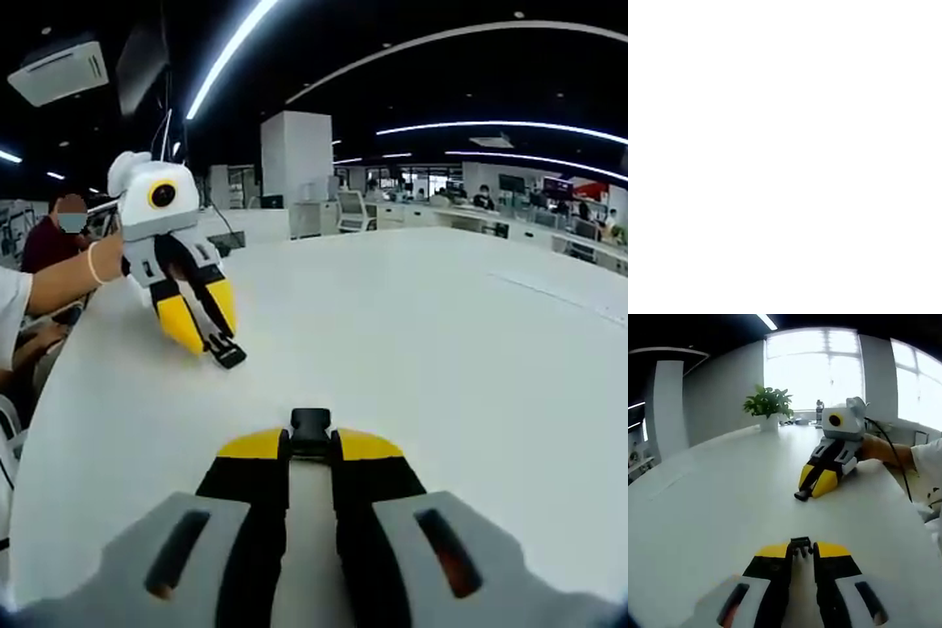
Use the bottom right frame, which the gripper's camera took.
Input: The spot at <772, 383> or the white worktop at pixel <700, 510>: which one is farther away from the camera? Return JSON.
Output: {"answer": "spot at <772, 383>"}
Input: From the camera, how far is the spot at <712, 448>, in meters? Return JSON.
Output: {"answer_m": 0.697}
Input: Give the depth of the spot at <890, 458> relative to the camera. (Unit: meters) Return JSON.
Output: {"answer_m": 0.268}
Input: From this vantage point, how far off is the spot at <793, 444>, in meters? Return JSON.
Output: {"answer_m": 0.542}
Input: Checking: how far is the spot at <833, 493> from my camera right now, in meters? Return JSON.
Output: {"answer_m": 0.216}
